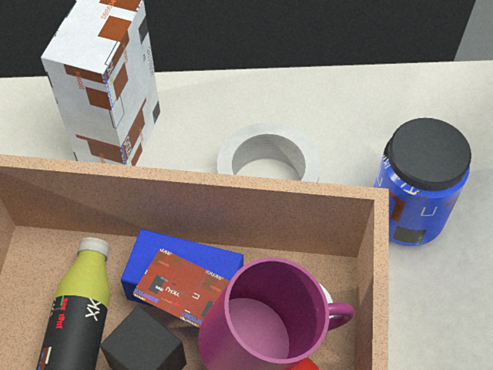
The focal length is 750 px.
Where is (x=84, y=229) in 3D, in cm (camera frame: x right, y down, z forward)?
(-16.7, 4.6, 76.9)

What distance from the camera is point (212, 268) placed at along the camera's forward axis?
0.700 metres

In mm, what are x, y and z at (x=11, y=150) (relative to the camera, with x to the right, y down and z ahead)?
(-261, -38, 831)

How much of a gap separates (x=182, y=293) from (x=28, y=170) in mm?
180

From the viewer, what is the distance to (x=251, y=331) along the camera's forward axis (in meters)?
0.641

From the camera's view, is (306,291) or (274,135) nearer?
(306,291)

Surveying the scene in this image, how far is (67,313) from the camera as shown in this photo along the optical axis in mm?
674

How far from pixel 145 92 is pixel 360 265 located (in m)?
0.285

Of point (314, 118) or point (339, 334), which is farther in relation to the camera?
point (314, 118)

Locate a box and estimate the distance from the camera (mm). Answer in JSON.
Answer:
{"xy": [104, 80], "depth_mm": 668}

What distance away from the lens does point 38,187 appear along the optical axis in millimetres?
705

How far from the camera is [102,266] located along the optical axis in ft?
2.351

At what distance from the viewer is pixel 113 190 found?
0.695 metres

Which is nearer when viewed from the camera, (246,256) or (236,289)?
(236,289)

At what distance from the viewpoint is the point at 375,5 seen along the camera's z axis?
1241mm

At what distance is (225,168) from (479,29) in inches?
62.50

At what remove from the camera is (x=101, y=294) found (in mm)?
695

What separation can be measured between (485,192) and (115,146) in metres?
0.396

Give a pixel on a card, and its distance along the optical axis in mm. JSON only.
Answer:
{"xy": [179, 287], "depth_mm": 684}
